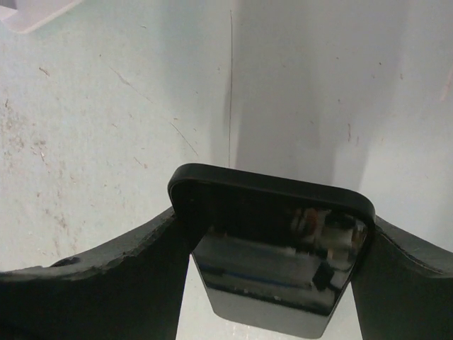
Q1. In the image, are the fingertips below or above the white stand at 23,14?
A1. In the image, the fingertips are below the white stand at 23,14.

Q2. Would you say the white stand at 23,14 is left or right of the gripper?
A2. I'd say left.

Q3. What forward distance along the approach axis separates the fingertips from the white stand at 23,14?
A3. Something like 3.8 in.

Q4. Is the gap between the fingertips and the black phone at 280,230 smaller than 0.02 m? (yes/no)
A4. No.

